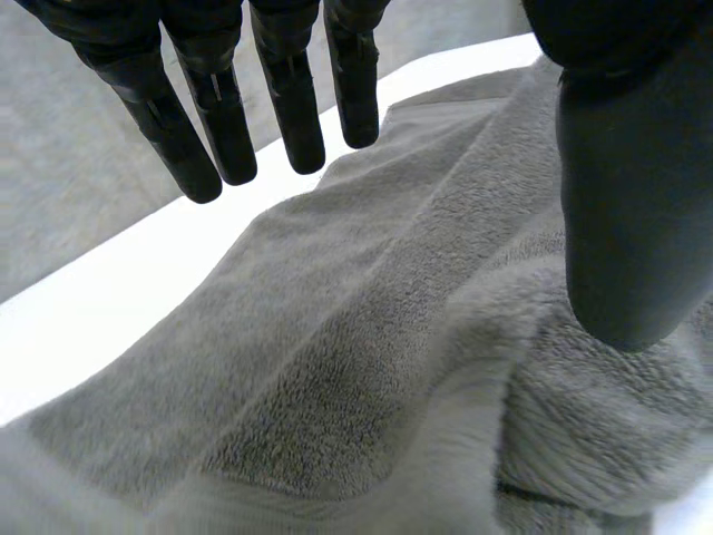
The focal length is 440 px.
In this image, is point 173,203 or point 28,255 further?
point 173,203

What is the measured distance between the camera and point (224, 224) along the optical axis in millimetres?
503

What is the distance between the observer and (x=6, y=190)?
51.3 centimetres

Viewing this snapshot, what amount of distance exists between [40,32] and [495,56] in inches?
24.55

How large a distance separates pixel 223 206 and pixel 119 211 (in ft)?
0.541

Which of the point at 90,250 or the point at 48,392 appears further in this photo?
the point at 90,250

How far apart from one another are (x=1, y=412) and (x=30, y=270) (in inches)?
10.97

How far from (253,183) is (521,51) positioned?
0.447 meters

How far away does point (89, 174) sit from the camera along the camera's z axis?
0.570 m

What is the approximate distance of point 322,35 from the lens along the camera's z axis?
779 millimetres

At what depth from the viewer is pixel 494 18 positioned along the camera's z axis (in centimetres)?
112.9

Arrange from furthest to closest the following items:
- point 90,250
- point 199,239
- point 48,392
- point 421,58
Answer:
point 421,58 → point 90,250 → point 199,239 → point 48,392

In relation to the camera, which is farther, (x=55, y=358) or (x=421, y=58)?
(x=421, y=58)

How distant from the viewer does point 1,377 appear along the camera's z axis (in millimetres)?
374

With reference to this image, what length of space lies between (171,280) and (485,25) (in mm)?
1066

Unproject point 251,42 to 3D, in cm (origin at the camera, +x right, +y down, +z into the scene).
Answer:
(-16.9, -36.3, 68.9)

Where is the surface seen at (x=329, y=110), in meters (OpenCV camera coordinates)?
(-0.052, -0.292, 0.795)

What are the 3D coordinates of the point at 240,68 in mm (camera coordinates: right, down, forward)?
(-185, -320, 686)

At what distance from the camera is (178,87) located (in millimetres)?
628

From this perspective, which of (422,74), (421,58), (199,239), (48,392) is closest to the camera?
(48,392)

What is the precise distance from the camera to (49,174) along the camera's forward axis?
539 millimetres

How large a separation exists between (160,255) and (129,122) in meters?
0.231

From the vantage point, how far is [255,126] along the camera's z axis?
723 mm
